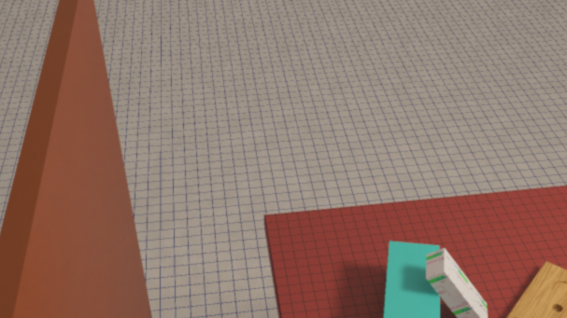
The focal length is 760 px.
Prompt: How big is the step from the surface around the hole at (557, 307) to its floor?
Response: 0.9 cm

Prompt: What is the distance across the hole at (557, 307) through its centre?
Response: 1.4 cm

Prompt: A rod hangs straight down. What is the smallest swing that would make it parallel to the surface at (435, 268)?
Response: 55°

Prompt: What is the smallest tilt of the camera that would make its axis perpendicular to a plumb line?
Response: 36°

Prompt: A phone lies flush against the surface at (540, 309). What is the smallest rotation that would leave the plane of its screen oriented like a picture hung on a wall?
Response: 90°

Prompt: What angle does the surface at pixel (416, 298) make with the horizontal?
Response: 0°

